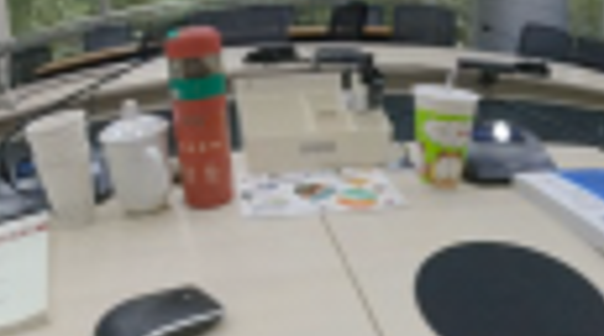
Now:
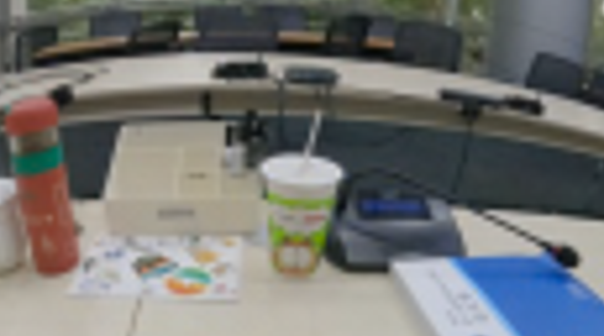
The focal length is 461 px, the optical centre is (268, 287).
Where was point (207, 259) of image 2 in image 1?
[360, 183]
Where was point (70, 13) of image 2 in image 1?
[60, 32]
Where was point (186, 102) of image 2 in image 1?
hidden
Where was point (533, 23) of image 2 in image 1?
out of view
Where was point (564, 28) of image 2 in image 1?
out of view
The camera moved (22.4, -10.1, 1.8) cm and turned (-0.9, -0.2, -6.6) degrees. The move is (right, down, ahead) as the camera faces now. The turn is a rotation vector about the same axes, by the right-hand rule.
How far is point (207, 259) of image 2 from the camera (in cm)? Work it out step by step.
In image 1: (360, 183)
Lens distortion: small
Corrected for the turn = (360, 183) rotated by (0.9, 0.2, 6.6) degrees = (374, 187)
Disparity in x = 374 - 207 = 167 px
Pixels from centre = 374 - 268 = 106 px
Depth = (focal length × move right - pixels from centre × move ahead) / disparity = (461 × 22.4 - 106 × 1.8) / 167 = (10326.4 - 190.8) / 167 = 10135.6 / 167 = 60.7 cm
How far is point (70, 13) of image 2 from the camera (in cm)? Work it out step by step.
In image 1: (60, 32)
Lens distortion: too large to triangulate
Depth by eye ≈ 418.6 cm
